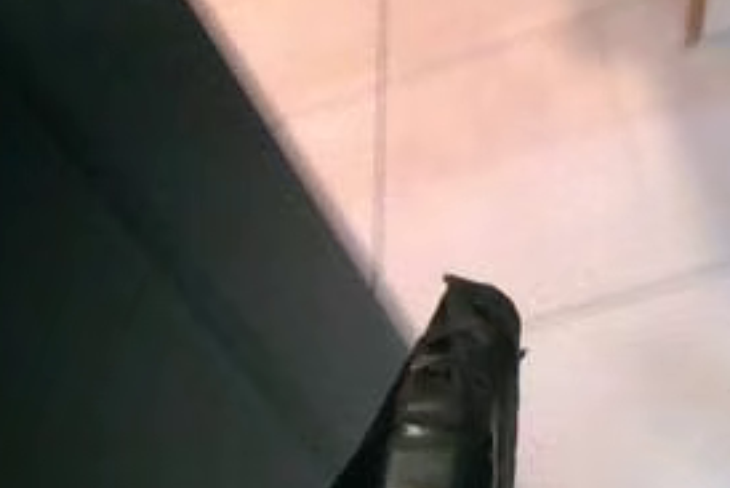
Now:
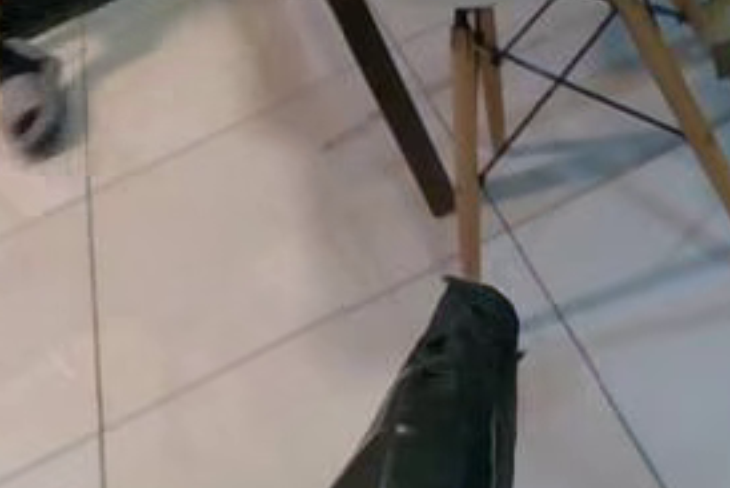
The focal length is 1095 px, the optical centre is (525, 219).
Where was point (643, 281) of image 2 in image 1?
out of view
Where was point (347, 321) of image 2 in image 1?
[589, 22]
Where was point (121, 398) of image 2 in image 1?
[398, 64]
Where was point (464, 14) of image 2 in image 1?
out of view
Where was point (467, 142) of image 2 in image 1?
out of view
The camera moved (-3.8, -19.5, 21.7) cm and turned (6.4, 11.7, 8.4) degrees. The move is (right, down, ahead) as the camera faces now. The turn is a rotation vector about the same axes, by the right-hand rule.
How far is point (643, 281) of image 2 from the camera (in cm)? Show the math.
Same point in image 1: out of view, so can't triangulate
Depth ~ 113.0 cm
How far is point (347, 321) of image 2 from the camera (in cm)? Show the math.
Same point in image 1: (589, 22)
Lens distortion: small
With the camera's turn undone = (589, 22) rotated by (-6.4, -11.7, -8.4) degrees = (345, 154)
Shift in y = 154 - 321 = -167 px
Pixels from centre = 154 - 219 = -65 px
Depth = (focal length * move down - pixels from centre * move ahead) / shift = (1095 * (-19.5) - (-65) * 21.7) / (-167) = (-21352.5 - (-1410.5)) / (-167) = -19942 / (-167) = 119.4 cm
